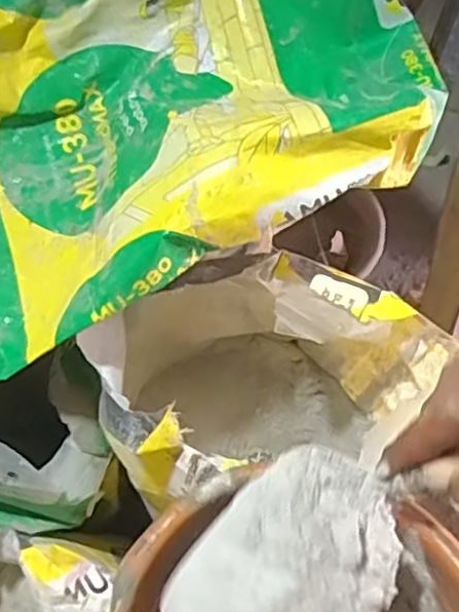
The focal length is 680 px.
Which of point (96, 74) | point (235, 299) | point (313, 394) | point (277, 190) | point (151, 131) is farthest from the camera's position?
point (313, 394)

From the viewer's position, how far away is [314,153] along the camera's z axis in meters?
0.585

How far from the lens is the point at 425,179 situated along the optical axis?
1.328m

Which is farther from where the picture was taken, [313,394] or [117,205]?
[313,394]

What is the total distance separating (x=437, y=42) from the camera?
0.757 metres

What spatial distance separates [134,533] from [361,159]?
2.081 ft

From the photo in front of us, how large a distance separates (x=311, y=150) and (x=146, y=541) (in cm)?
34.1

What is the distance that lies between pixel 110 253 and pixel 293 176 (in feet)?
0.568

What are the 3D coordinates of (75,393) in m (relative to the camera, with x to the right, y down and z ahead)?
(-0.163, 0.092, 0.714)

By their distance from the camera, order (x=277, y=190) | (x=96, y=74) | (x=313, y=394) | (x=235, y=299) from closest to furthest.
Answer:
(x=277, y=190) → (x=96, y=74) → (x=235, y=299) → (x=313, y=394)

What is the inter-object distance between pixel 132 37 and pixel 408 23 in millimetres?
285

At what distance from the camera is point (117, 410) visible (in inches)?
24.08

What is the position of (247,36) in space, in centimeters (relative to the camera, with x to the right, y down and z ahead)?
(1.9, -27.9, 69.4)

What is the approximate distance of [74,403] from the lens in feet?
2.344

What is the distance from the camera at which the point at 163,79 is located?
688 mm

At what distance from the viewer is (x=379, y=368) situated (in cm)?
77.9

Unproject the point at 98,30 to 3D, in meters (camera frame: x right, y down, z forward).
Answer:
(-0.140, -0.293, 0.700)

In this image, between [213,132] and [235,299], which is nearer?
[213,132]

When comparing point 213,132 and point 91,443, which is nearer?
point 213,132

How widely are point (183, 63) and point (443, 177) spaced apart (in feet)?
2.545

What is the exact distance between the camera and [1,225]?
0.677 m

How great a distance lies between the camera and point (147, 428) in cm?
61.1

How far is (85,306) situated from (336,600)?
0.306 meters
